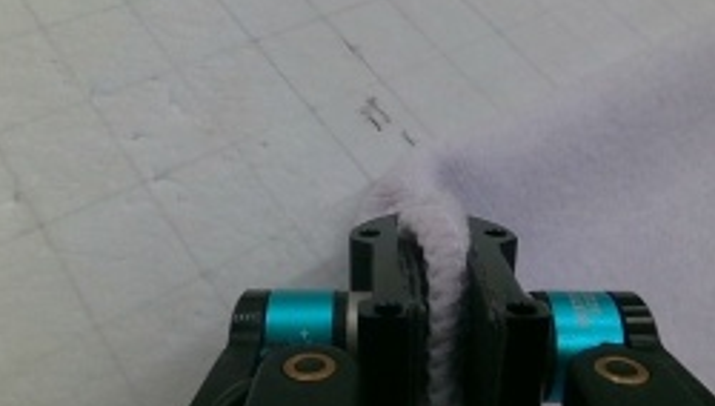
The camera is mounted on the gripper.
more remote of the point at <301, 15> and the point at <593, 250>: the point at <301, 15>
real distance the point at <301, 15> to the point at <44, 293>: 0.09 metres
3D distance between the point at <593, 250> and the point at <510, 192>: 0.02 metres
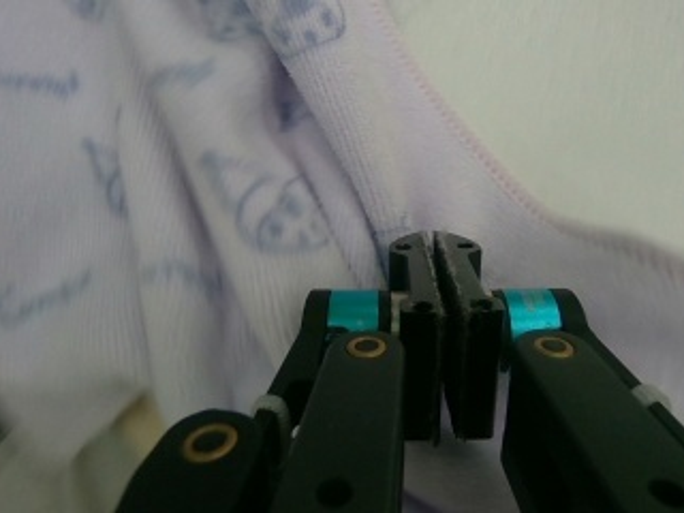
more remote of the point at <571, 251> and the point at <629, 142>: the point at <629, 142>
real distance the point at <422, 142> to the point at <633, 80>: 0.07 metres
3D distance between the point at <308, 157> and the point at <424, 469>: 0.08 metres
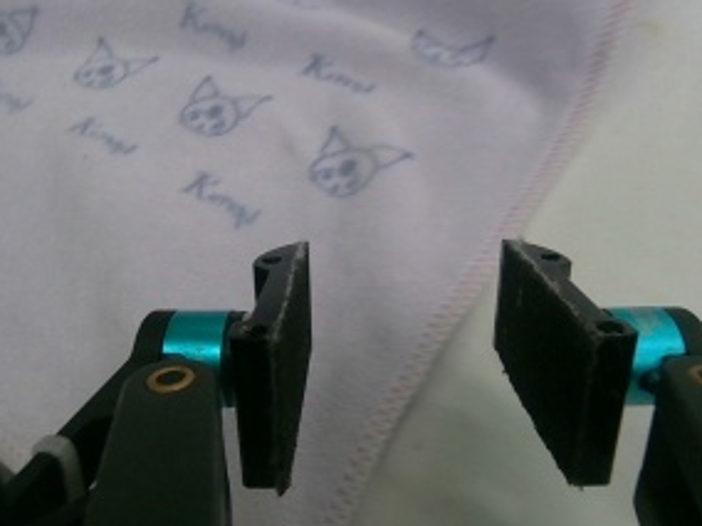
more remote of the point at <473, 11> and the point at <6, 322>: the point at <473, 11>
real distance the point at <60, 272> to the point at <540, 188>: 0.13 metres
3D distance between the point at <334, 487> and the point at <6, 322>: 0.09 metres
